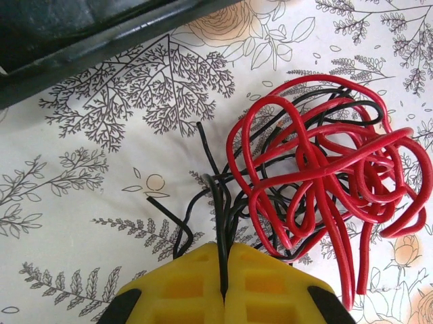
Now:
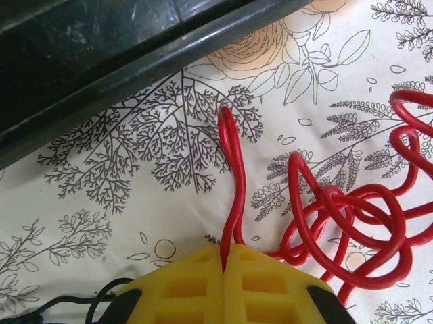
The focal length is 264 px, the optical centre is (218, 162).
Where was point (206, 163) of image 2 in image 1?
[189, 112]
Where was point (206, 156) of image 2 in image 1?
[189, 107]
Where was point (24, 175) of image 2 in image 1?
[26, 116]
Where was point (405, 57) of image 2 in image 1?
[340, 40]
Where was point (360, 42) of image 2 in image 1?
[308, 25]
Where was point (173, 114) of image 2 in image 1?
[161, 71]
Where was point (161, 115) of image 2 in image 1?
[151, 71]
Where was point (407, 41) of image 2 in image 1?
[341, 28]
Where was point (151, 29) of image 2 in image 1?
out of view
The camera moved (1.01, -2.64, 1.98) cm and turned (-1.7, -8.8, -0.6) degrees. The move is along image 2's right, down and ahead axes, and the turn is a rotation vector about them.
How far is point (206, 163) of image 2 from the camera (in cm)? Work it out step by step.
In image 1: (189, 112)
Lens distortion: small
With the camera's turn undone = (189, 112) rotated by (1.7, 8.8, 0.6) degrees = (230, 104)
Shift in y = 104 - 163 = -59 px
Pixels from centre = 104 - 162 = -58 px
Depth = (focal length × move down - pixels from centre × move ahead) / shift = (264 × (-2.64) - (-58) × 1.98) / (-59) = (-696.96 - (-114.84)) / (-59) = -582.12 / (-59) = 9.9 cm
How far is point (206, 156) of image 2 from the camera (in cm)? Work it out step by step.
In image 1: (189, 107)
Lens distortion: small
With the camera's turn undone = (189, 107) rotated by (1.7, 8.8, 0.6) degrees = (230, 99)
Shift in y = 99 - 156 = -57 px
Pixels from centre = 99 - 162 = -63 px
Depth = (focal length × move down - pixels from centre × move ahead) / shift = (264 × (-2.64) - (-63) × 1.98) / (-57) = (-696.96 - (-124.74)) / (-57) = -572.22 / (-57) = 10.0 cm
